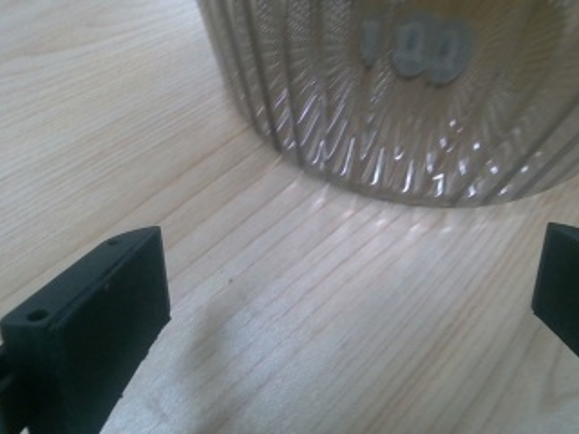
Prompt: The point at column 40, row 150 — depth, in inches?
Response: Maybe 6.1 inches.

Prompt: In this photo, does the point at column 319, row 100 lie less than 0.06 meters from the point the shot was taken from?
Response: No

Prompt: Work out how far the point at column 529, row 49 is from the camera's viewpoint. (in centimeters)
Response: Roughly 7.7 centimeters.

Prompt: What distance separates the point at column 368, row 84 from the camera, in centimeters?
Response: The camera is 9.7 centimeters from the point at column 368, row 84.

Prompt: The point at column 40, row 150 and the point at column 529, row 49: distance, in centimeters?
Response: Just about 16.3 centimeters.

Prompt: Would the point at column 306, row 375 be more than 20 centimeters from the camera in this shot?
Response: No

